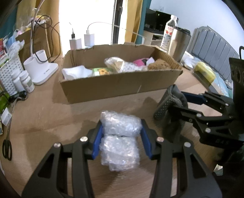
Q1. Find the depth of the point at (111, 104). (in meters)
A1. 0.181 meters.

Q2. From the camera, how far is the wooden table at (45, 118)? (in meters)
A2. 0.138 meters.

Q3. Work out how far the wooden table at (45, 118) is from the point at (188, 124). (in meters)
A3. 0.301 meters.

